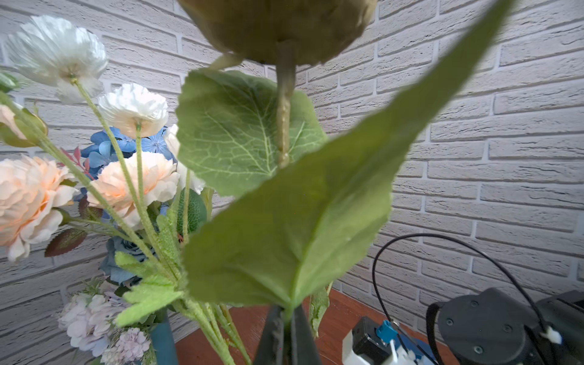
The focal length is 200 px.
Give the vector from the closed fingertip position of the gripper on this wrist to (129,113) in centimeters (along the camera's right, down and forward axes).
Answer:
(-13.7, -11.4, 8.5)

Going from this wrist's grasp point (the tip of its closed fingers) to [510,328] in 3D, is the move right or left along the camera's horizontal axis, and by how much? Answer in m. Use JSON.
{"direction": "right", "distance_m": 0.185}

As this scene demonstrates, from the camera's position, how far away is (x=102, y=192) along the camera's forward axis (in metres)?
0.173

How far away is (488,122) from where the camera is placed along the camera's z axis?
47.5 cm

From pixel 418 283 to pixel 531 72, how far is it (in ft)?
1.811

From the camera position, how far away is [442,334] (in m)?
0.192

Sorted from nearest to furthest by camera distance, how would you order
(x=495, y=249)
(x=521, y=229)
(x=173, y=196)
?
(x=173, y=196)
(x=521, y=229)
(x=495, y=249)

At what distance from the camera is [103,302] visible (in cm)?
30.9

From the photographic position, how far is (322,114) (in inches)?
30.52

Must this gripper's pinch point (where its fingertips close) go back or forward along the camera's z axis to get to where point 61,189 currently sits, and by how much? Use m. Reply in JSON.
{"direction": "forward", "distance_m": 0.063}

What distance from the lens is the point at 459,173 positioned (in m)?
0.525

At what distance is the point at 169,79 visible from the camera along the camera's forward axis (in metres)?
0.547

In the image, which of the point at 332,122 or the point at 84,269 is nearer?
the point at 84,269

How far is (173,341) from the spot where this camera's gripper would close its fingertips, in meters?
0.487

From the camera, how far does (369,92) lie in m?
0.643

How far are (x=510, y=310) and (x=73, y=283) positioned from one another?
74.4cm

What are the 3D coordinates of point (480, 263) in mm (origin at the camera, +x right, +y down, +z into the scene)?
(502, 176, 529)

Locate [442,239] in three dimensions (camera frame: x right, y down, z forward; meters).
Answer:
(0.439, 0.129, 0.578)

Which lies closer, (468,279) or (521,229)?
(521,229)

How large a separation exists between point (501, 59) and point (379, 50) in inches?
10.81

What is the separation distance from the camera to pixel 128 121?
185 mm

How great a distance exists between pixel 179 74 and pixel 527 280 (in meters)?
0.991

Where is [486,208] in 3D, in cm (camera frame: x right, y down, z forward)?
(49.2, 4.1, 50.3)

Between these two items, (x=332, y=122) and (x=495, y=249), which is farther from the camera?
(x=332, y=122)

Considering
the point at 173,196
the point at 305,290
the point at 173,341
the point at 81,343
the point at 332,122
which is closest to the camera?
the point at 305,290

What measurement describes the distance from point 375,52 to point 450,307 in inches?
25.43

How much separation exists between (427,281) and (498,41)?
1.926 ft
